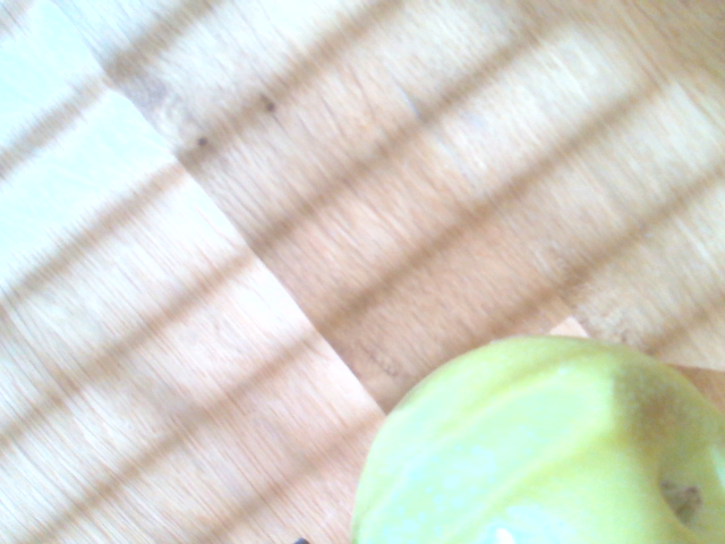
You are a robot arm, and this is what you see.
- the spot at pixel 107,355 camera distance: 166mm
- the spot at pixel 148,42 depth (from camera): 155mm
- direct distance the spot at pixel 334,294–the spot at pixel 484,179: 44mm
